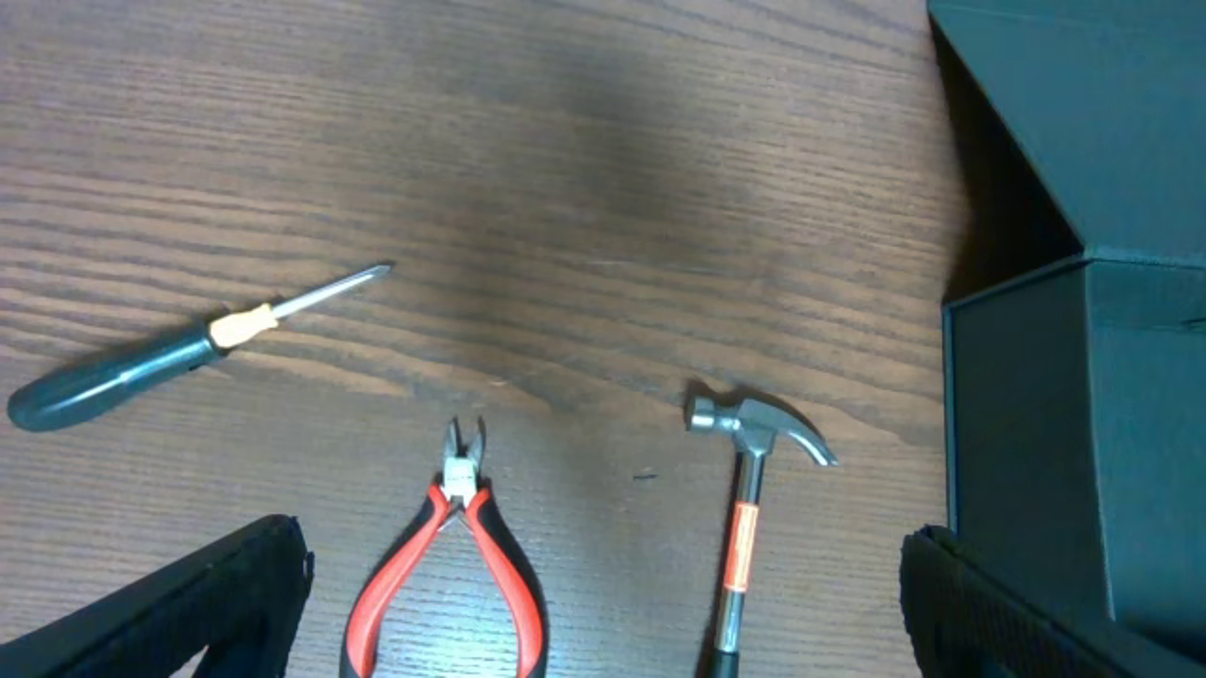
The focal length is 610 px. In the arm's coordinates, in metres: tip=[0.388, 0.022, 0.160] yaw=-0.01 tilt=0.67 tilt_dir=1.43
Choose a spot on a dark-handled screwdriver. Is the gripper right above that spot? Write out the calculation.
Dark-handled screwdriver: pixel (85, 388)
Where the gripper would land: (561, 500)
Error right in the image ≈ -0.184 m
Error up in the image ≈ 0.040 m
Image right, in the arm's axes = (cos(yaw), sin(yaw)) = (cos(-0.01), sin(-0.01)) = (1.000, -0.010)
Image up, in the arm's axes = (-sin(yaw), cos(yaw)) = (0.010, 1.000)
Move = error right × image right + error up × image up = -0.184 × (1.000, -0.010) + 0.040 × (0.010, 1.000) = (-0.184, 0.042) m
Target = tip + move = (0.388, 0.022) + (-0.184, 0.042) = (0.204, 0.064) m
Length of the move = √((-0.184)² + 0.042²) = 0.189 m
Lined up (within 0.02 m)? 0.189 ≥ 0.02, so no
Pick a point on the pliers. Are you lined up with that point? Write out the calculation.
Pliers: pixel (458, 492)
Where the gripper would land: (561, 500)
Error right in the image ≈ -0.042 m
Error up in the image ≈ 0.004 m
Image right, in the arm's axes = (cos(yaw), sin(yaw)) = (cos(-0.01), sin(-0.01)) = (1.000, -0.010)
Image up, in the arm's axes = (-sin(yaw), cos(yaw)) = (0.010, 1.000)
Move = error right × image right + error up × image up = -0.042 × (1.000, -0.010) + 0.004 × (0.010, 1.000) = (-0.042, 0.004) m
Target = tip + move = (0.388, 0.022) + (-0.042, 0.004) = (0.346, 0.026) m
Length of the move = √((-0.042)² + 0.004²) = 0.042 m
Lined up (within 0.02 m)? 0.042 ≥ 0.02, so no
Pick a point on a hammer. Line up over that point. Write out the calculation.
Hammer: pixel (750, 420)
Where the gripper would land: (561, 500)
Error right in the image ≈ 0.081 m
Error up in the image ≈ 0.035 m
Image right, in the arm's axes = (cos(yaw), sin(yaw)) = (cos(-0.01), sin(-0.01)) = (1.000, -0.010)
Image up, in the arm's axes = (-sin(yaw), cos(yaw)) = (0.010, 1.000)
Move = error right × image right + error up × image up = 0.081 × (1.000, -0.010) + 0.035 × (0.010, 1.000) = (0.081, 0.034) m
Target = tip + move = (0.388, 0.022) + (0.081, 0.034) = (0.469, 0.056) m
Length of the move = √(0.081² + 0.034²) = 0.088 m
Lined up already (within 0.02 m)? 0.088 ≥ 0.02, so no
